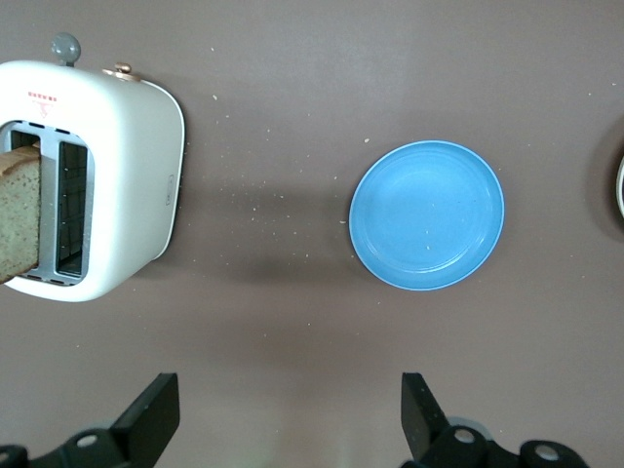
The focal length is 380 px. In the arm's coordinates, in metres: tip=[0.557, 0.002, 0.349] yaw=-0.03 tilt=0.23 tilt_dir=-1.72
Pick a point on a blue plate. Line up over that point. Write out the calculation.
Blue plate: at (427, 214)
Going straight down, the gripper lands at: (314, 200)
Offset right in the image: about 0.150 m
Offset up in the image: about -0.020 m
Image right, in the arm's axes = (cos(yaw), sin(yaw)) = (cos(-0.03), sin(-0.03)) = (1.000, -0.030)
Image up, in the arm's axes = (-sin(yaw), cos(yaw)) = (0.030, 1.000)
Move = offset right * image right + offset up * image up = 0.150 * (1.000, -0.030) + (-0.020) * (0.030, 1.000) = (0.149, -0.025) m
Target = tip + move = (0.557, 0.002) + (0.149, -0.025) = (0.706, -0.023) m
Length of the move = sqrt(0.149^2 + (-0.025)^2) = 0.151 m
Lined up before moving (within 0.02 m)? 0.151 >= 0.02, so no
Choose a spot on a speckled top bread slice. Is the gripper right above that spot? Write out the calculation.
Speckled top bread slice: at (20, 165)
Going straight down, the gripper lands at: (314, 200)
Offset right in the image: about -0.240 m
Offset up in the image: about 0.074 m
Image right, in the arm's axes = (cos(yaw), sin(yaw)) = (cos(-0.03), sin(-0.03)) = (1.000, -0.030)
Image up, in the arm's axes = (-sin(yaw), cos(yaw)) = (0.030, 1.000)
Move = offset right * image right + offset up * image up = -0.240 * (1.000, -0.030) + 0.074 * (0.030, 1.000) = (-0.238, 0.081) m
Target = tip + move = (0.557, 0.002) + (-0.238, 0.081) = (0.319, 0.083) m
Length of the move = sqrt((-0.238)^2 + 0.081^2) = 0.251 m
Lined up (within 0.02 m)? 0.251 >= 0.02, so no
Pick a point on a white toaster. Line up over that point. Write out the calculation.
White toaster: at (107, 127)
Going straight down, the gripper lands at: (314, 200)
Offset right in the image: about -0.172 m
Offset up in the image: about 0.103 m
Image right, in the arm's axes = (cos(yaw), sin(yaw)) = (cos(-0.03), sin(-0.03)) = (1.000, -0.030)
Image up, in the arm's axes = (-sin(yaw), cos(yaw)) = (0.030, 1.000)
Move = offset right * image right + offset up * image up = -0.172 * (1.000, -0.030) + 0.103 * (0.030, 1.000) = (-0.169, 0.108) m
Target = tip + move = (0.557, 0.002) + (-0.169, 0.108) = (0.388, 0.110) m
Length of the move = sqrt((-0.169)^2 + 0.108^2) = 0.201 m
Lined up before moving (within 0.02 m)? 0.201 >= 0.02, so no
